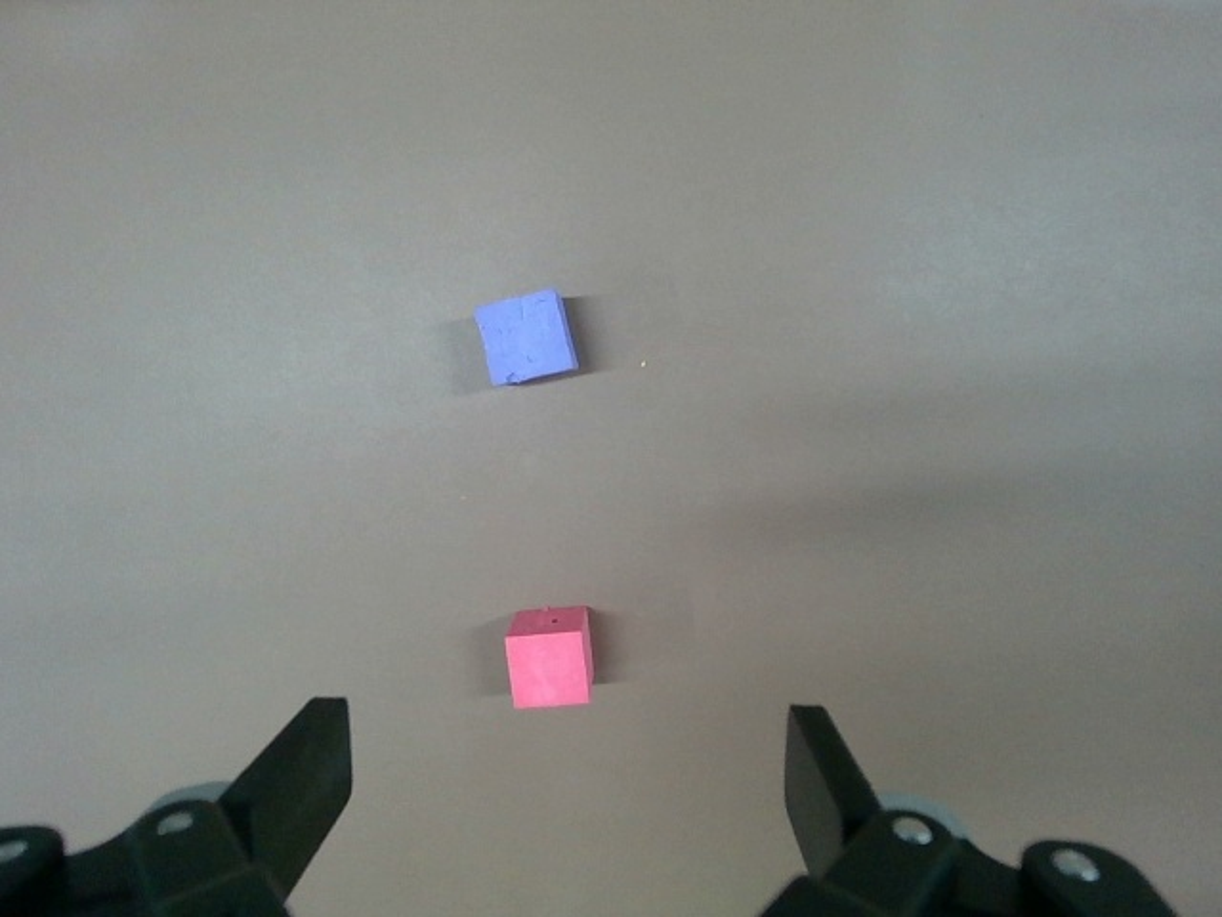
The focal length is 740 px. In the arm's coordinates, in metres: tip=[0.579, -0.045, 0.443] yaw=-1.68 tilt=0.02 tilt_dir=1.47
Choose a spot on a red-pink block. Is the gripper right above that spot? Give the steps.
Red-pink block: at (548, 654)
Going straight down, the gripper lands at: (617, 494)
Gap right in the picture ≈ -0.055 m
Gap up in the picture ≈ -0.118 m
Picture right, in the arm's axes = (cos(yaw), sin(yaw)) = (cos(-1.68), sin(-1.68)) = (-0.109, -0.994)
Picture up, in the arm's axes = (-sin(yaw), cos(yaw)) = (0.994, -0.109)
Move = gap right × picture right + gap up × picture up = -0.055 × (-0.109, -0.994) + (-0.118) × (0.994, -0.109) = (-0.111, 0.068) m
Target = tip + move = (0.579, -0.045) + (-0.111, 0.068) = (0.468, 0.023) m
Distance to move = √((-0.111)² + 0.068²) = 0.130 m
Lined up (within 0.02 m)? 0.130 ≥ 0.02, so no
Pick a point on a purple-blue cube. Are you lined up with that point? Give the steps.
Purple-blue cube: at (524, 329)
Going straight down, the gripper lands at: (617, 494)
Gap right in the picture ≈ -0.065 m
Gap up in the picture ≈ 0.130 m
Picture right, in the arm's axes = (cos(yaw), sin(yaw)) = (cos(-1.68), sin(-1.68)) = (-0.109, -0.994)
Picture up, in the arm's axes = (-sin(yaw), cos(yaw)) = (0.994, -0.109)
Move = gap right × picture right + gap up × picture up = -0.065 × (-0.109, -0.994) + 0.130 × (0.994, -0.109) = (0.136, 0.050) m
Target = tip + move = (0.579, -0.045) + (0.136, 0.050) = (0.715, 0.005) m
Distance to move = √(0.136² + 0.050²) = 0.145 m
Lined up (within 0.02 m)? 0.145 ≥ 0.02, so no
